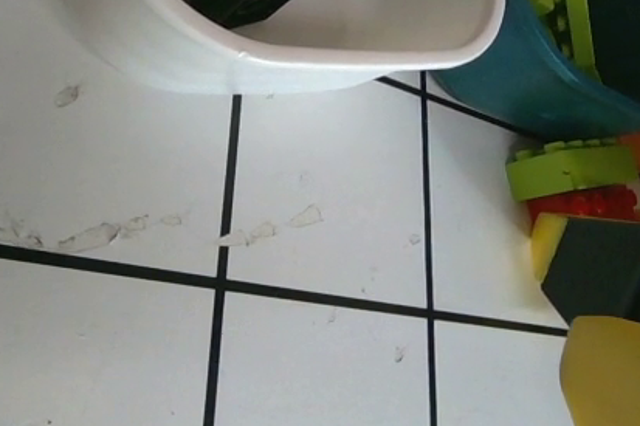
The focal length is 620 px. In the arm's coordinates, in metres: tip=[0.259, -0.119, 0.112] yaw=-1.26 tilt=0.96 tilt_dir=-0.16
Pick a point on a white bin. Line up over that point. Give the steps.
White bin: pixel (422, 6)
Going straight down, the gripper lands at: (58, 347)
Offset right in the image ≈ 0.125 m
Offset up in the image ≈ 0.133 m
Image right, in the arm's axes = (cos(yaw), sin(yaw)) = (cos(-1.26), sin(-1.26)) = (0.306, -0.952)
Image up, in the arm's axes = (-sin(yaw), cos(yaw)) = (0.952, 0.306)
Move = offset right * image right + offset up * image up = 0.125 * (0.306, -0.952) + 0.133 * (0.952, 0.306) = (0.165, -0.078) m
Goal = tip + move = (0.259, -0.119) + (0.165, -0.078) = (0.424, -0.197) m
Distance to move = sqrt(0.165^2 + (-0.078)^2) = 0.183 m
Lined up before the move (within 0.02 m)? 0.183 >= 0.02, so no
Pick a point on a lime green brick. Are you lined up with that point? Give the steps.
Lime green brick: pixel (580, 164)
Going straight down, the gripper lands at: (58, 347)
Offset right in the image ≈ 0.226 m
Offset up in the image ≈ 0.082 m
Image right, in the arm's axes = (cos(yaw), sin(yaw)) = (cos(-1.26), sin(-1.26)) = (0.306, -0.952)
Image up, in the arm's axes = (-sin(yaw), cos(yaw)) = (0.952, 0.306)
Move = offset right * image right + offset up * image up = 0.226 * (0.306, -0.952) + 0.082 * (0.952, 0.306) = (0.147, -0.190) m
Goal = tip + move = (0.259, -0.119) + (0.147, -0.190) = (0.406, -0.309) m
Distance to move = sqrt(0.147^2 + (-0.190)^2) = 0.240 m
Lined up (within 0.02 m)? 0.240 >= 0.02, so no
